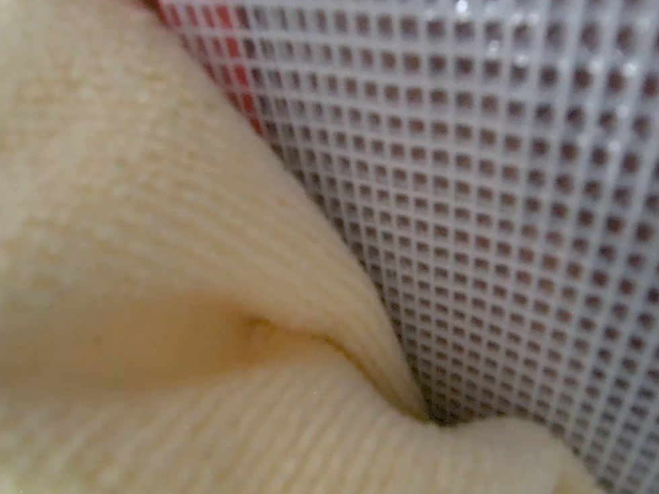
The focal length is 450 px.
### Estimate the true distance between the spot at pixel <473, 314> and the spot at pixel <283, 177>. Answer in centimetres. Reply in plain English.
The estimated distance from the spot at pixel <283, 177> to the spot at pixel <473, 314> is 3.5 cm.

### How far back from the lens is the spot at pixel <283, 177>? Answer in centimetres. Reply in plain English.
The camera sees the spot at pixel <283, 177> at a depth of 6.9 cm.

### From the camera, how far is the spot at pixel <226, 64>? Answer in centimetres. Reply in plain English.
In this image, the depth of the spot at pixel <226, 64> is roughly 6.8 cm.

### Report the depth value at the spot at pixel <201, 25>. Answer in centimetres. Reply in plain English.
The depth of the spot at pixel <201, 25> is 6.6 cm.

